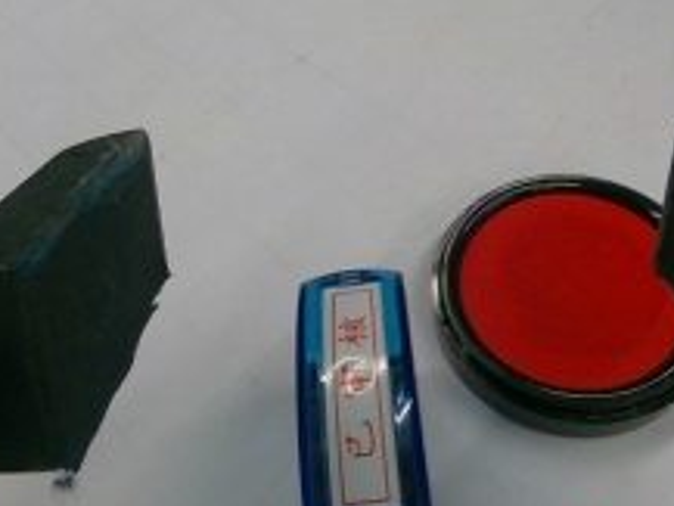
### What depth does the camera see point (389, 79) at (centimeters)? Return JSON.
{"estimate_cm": 22.5}

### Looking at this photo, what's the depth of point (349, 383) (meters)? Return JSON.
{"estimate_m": 0.109}

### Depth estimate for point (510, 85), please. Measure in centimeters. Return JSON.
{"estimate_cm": 21.7}

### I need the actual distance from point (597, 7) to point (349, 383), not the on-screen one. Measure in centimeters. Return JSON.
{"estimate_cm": 18.9}

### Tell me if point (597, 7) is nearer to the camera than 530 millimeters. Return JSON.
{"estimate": true}

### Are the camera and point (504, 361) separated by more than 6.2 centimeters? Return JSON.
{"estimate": true}

